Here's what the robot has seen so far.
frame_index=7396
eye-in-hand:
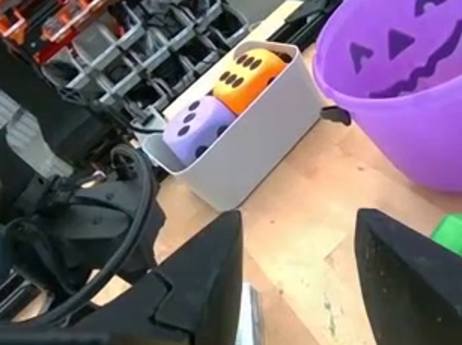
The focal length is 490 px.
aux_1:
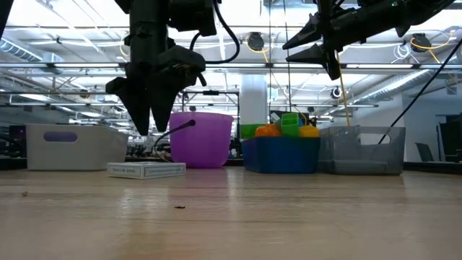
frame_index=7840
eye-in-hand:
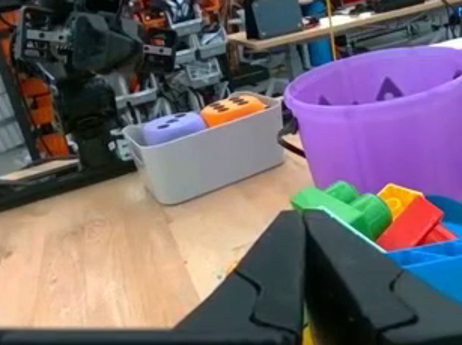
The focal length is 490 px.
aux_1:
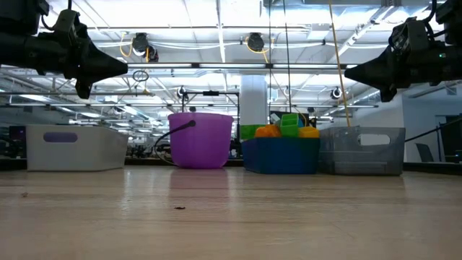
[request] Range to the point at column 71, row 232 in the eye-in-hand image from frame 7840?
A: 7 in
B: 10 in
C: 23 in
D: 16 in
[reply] C: 23 in
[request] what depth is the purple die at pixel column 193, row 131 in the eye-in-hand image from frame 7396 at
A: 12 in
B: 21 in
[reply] B: 21 in
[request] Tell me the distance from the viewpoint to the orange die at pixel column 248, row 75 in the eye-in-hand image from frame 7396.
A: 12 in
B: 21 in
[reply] B: 21 in
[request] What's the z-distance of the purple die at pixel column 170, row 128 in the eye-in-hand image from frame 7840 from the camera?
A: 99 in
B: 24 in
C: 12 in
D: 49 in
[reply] B: 24 in
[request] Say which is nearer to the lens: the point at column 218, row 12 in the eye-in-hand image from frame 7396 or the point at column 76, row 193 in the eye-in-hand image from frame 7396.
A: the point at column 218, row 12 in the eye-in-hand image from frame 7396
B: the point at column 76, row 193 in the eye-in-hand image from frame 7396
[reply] B: the point at column 76, row 193 in the eye-in-hand image from frame 7396
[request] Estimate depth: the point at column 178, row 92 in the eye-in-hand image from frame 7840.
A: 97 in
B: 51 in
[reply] A: 97 in
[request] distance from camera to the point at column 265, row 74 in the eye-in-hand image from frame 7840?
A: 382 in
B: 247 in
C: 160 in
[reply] C: 160 in
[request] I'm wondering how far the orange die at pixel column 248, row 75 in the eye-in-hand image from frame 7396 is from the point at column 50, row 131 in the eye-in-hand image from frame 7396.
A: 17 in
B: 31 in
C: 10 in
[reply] C: 10 in
